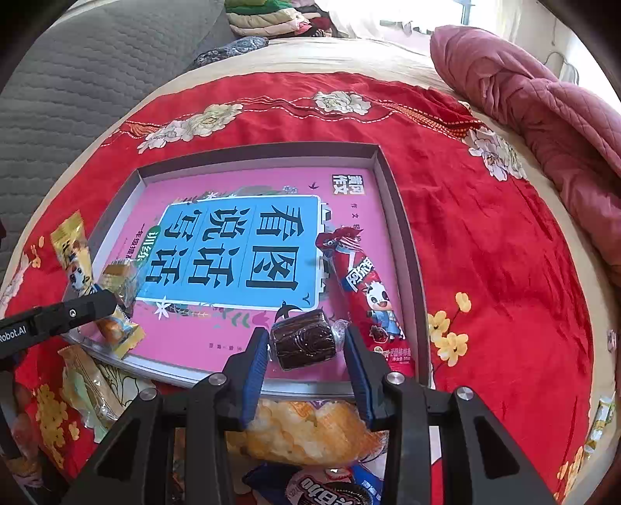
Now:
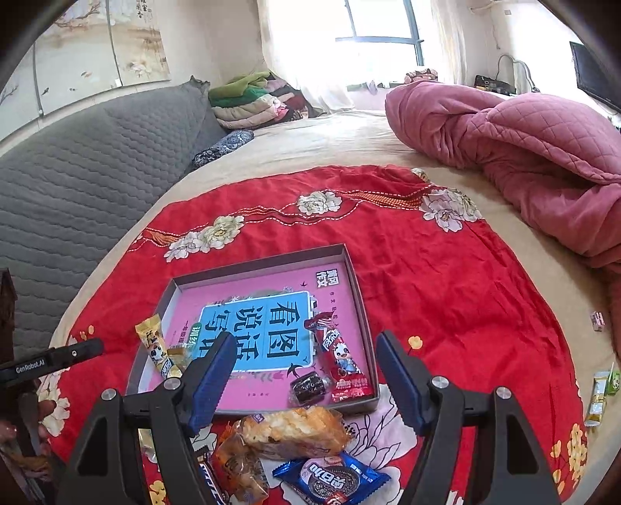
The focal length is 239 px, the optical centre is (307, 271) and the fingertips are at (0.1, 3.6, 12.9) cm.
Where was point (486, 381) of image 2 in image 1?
[535, 371]
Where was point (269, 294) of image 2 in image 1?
[261, 193]
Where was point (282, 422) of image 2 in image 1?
[268, 425]
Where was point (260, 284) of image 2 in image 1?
[250, 179]
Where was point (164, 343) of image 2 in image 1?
[88, 262]
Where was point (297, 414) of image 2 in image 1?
[297, 414]
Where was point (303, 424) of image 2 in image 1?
[308, 437]
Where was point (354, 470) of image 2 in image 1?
[366, 489]
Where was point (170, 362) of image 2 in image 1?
[96, 289]
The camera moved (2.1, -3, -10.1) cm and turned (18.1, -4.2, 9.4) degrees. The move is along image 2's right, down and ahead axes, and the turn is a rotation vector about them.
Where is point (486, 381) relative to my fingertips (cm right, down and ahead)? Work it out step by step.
Same point in image 1: (535, 371)
Lens distortion: too large to triangulate
Depth ≈ 17.4 cm
Right of the camera ≈ 18.2 cm
Down from the camera ≈ 11.2 cm
From the fingertips = (right, down, depth) − fingertips = (18.2, 11.2, 17.4) − (0.1, 3.6, 12.9) = (18.1, 7.6, 4.5) cm
Is that point where the fingertips would close? no
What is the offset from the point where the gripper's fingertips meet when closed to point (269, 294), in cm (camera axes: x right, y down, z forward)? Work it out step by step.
Same point in image 1: (261, 193)
Lens distortion: too large to triangulate
Depth ≈ 34.0 cm
Right of the camera = (x − centre x) × depth / focal length = (269 − 307) × 34.0 / 239 = -5.4 cm
Down from the camera = (y − centre y) × depth / focal length = (294 − 271) × 34.0 / 239 = 3.3 cm
From the fingertips = (right, down, depth) − fingertips = (-5.4, 3.3, 34.0) − (0.1, 3.6, 12.9) = (-5.5, -0.3, 21.1) cm
Is that point where the fingertips would close? no
